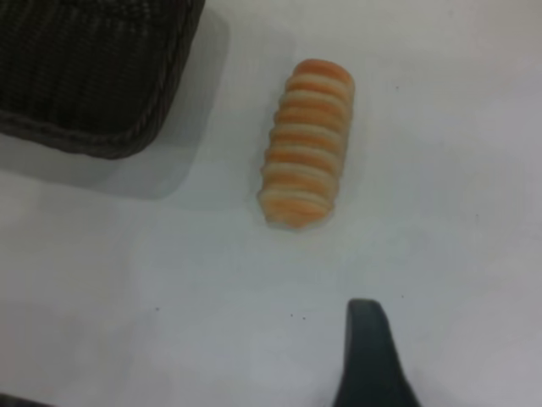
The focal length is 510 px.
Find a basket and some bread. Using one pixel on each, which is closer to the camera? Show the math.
Basket: pixel (91, 68), depth ≈ 47.0 cm
Bread: pixel (303, 165), depth ≈ 39.5 cm
Compare the depths: 39.5 < 47.0
Answer: bread
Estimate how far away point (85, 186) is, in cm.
44.5
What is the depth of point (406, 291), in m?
0.403
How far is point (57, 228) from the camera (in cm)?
43.3
